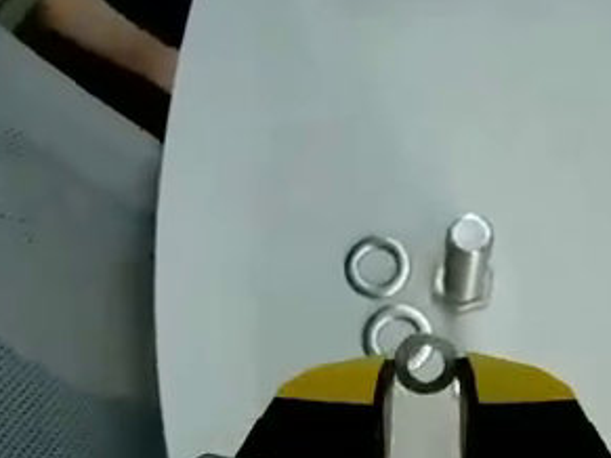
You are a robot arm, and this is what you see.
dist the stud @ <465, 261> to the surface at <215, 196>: 17.4 cm
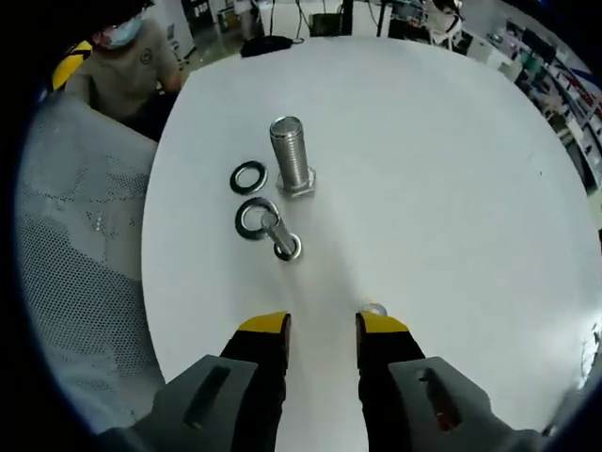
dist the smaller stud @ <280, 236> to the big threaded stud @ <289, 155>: 4.9 cm
